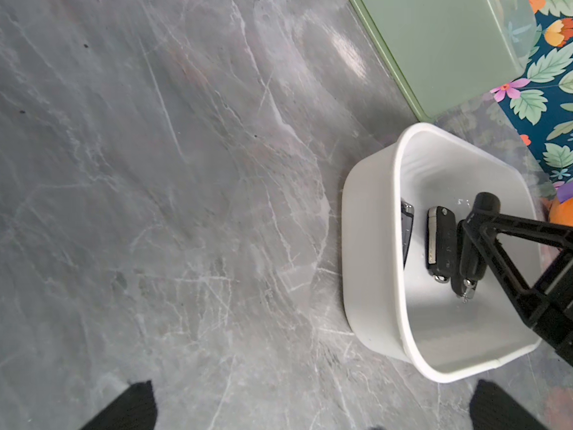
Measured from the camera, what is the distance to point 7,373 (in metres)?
0.143

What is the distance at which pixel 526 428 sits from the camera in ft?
0.225

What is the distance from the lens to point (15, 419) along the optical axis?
14.3 cm

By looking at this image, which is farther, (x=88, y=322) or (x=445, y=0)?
(x=445, y=0)

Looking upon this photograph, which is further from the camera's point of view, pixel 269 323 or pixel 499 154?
pixel 499 154

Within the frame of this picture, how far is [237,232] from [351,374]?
0.130 m

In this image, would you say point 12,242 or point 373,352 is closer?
point 12,242

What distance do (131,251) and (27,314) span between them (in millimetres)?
45

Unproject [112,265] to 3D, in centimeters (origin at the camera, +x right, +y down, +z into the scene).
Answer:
(-8.2, 2.2, 16.7)

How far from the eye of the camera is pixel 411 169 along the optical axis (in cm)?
28.4

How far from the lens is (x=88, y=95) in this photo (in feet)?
0.563

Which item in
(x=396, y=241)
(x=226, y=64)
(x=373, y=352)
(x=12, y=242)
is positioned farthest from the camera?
(x=373, y=352)

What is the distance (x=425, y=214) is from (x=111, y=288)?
26.6 cm

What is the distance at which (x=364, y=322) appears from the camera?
22.0 cm

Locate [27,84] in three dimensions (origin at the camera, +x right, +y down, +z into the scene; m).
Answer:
(-0.115, -0.055, 0.160)

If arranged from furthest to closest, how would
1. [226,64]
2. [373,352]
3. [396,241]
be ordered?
[373,352] > [226,64] > [396,241]

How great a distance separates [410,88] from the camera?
0.324 m

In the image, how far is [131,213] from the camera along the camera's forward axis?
0.175 meters

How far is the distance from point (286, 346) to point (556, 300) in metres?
0.159

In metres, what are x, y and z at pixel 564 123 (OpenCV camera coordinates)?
(0.466, -0.144, 0.503)

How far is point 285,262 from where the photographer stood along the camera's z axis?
0.221 metres

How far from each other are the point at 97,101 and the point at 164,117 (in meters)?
0.031

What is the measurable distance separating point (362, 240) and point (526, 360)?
37.6 centimetres
